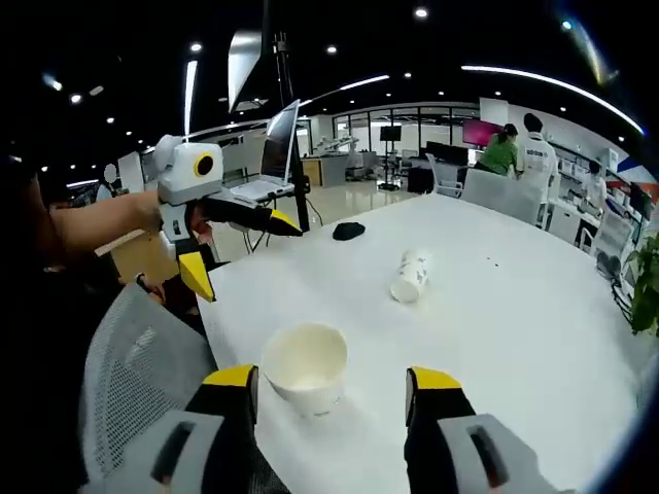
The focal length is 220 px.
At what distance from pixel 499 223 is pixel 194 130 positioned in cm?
653.8

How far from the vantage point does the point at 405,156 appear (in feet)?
13.807

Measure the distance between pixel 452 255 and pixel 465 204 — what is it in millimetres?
632

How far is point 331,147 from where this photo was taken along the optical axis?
4.588 metres

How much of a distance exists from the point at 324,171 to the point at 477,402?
4810mm

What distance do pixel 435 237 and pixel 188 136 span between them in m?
6.498

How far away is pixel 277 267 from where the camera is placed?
511 mm

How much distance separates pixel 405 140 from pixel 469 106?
1950mm

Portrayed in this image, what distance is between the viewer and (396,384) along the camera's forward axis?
0.785 feet

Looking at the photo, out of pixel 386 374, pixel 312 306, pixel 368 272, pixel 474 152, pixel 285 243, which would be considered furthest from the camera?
pixel 474 152

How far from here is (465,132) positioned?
77.13 inches

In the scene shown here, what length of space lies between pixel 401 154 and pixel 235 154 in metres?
3.995

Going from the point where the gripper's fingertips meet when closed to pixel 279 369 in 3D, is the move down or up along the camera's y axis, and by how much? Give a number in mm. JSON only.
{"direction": "down", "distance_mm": 32}

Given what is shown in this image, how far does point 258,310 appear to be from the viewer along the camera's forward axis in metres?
0.383

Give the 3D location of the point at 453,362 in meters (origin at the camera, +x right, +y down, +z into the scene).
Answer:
(0.175, 0.139, 0.251)

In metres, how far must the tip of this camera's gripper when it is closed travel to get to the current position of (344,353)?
0.046

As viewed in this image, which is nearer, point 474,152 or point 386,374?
point 386,374

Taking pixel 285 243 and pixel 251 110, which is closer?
pixel 285 243

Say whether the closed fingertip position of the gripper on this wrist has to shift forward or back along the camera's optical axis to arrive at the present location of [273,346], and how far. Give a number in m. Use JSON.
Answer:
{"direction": "forward", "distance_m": 0.054}

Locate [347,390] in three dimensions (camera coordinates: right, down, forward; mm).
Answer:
(22, 157, 240)

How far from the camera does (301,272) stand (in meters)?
0.486

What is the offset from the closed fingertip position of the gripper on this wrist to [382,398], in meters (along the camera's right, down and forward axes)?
(0.053, 0.108, 0.097)

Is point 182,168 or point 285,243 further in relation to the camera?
point 285,243

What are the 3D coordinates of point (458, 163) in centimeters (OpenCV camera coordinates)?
(233.0, -185.5, 312.6)

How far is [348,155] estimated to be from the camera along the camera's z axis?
453.7 cm

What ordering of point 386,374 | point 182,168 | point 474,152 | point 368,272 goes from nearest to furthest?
point 182,168 < point 386,374 < point 368,272 < point 474,152

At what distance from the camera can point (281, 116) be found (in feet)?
1.847
